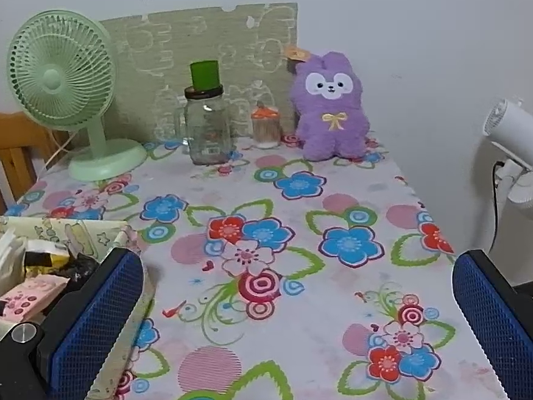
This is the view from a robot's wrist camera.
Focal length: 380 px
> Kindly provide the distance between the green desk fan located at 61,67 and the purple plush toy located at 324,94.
0.466 metres.
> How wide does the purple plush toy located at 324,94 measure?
0.121 metres.
